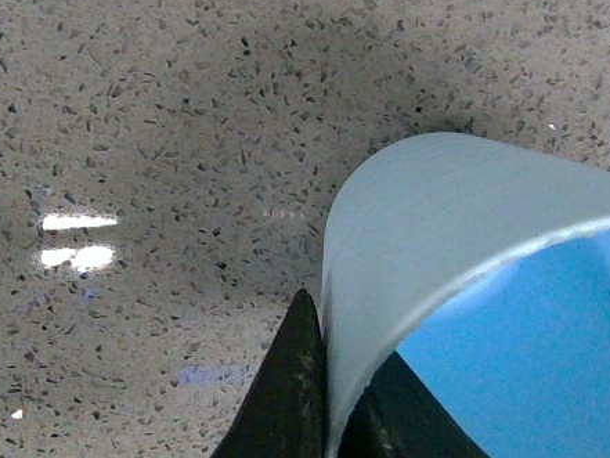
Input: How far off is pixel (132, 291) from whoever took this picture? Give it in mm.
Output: approximately 144 mm
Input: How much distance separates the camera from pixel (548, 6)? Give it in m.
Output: approximately 0.153 m
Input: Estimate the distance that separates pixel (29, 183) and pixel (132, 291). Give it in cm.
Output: approximately 3.8 cm
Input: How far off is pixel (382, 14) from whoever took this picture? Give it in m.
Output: approximately 0.143 m
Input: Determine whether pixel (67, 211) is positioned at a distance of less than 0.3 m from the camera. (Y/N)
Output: Y
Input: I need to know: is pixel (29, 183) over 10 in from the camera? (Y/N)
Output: N
